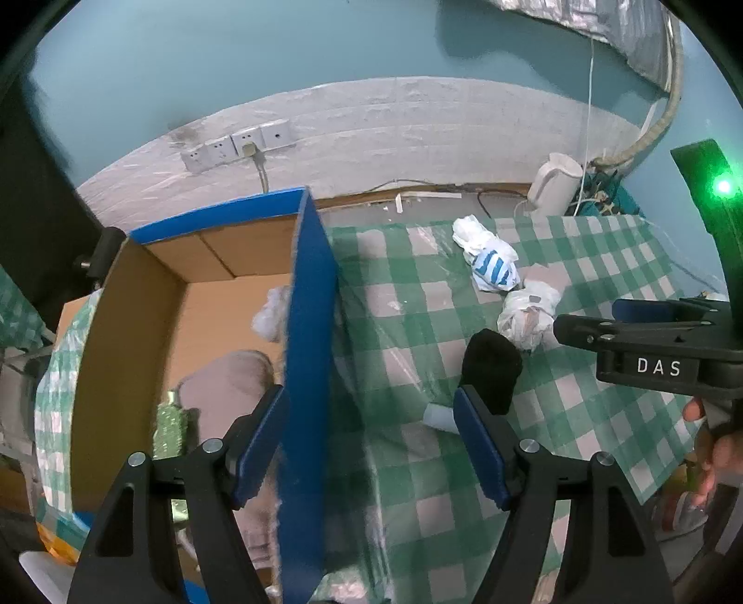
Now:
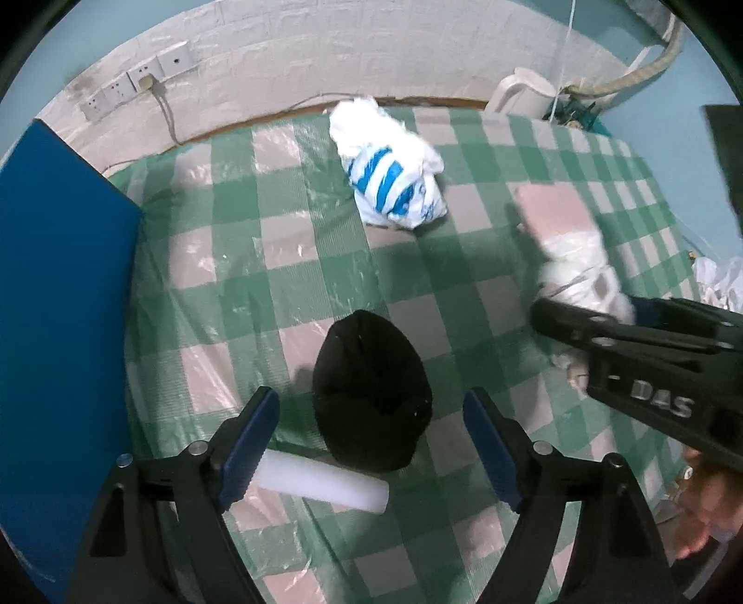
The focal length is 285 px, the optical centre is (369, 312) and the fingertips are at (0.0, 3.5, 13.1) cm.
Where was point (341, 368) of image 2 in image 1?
[482, 354]
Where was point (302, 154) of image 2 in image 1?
[438, 247]
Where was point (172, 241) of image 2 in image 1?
[367, 288]
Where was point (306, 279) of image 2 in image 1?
[449, 318]
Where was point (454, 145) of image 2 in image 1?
[519, 242]
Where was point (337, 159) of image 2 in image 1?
[459, 253]
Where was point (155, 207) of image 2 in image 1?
[349, 265]
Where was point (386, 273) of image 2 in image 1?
[489, 317]
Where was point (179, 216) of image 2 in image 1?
[367, 273]
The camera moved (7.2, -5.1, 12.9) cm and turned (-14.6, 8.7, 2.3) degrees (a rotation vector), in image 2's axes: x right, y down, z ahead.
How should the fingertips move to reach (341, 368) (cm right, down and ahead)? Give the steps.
Same point in image 1: (482, 354)
Lens distortion: too large to triangulate
Depth by eye ≈ 11.2 cm
Right of the camera = (x - centre x) * depth / focal length = (341 - 369) * 11.2 / 285 = -1.1 cm
Down from the camera = (y - centre y) * depth / focal length = (368 - 312) * 11.2 / 285 = 2.2 cm
Offset = (right, down, depth) - fingertips = (-1.1, 2.2, 11.2) - (0.0, 3.5, 13.1) = (-1.1, -1.3, -1.9) cm
Between the fingers? maybe
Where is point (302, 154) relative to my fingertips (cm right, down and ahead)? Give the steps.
Same point in image 1: (438, 247)
Lens distortion: too large to triangulate
Depth by eye ≈ 16.2 cm
Right of the camera ≈ -4.4 cm
Down from the camera ≈ -10.3 cm
Offset = (right, down, depth) - fingertips = (-4.4, -10.3, 16.2) - (0.0, 3.5, 13.1) = (-4.4, -13.8, 3.1) cm
Between the fingers? no
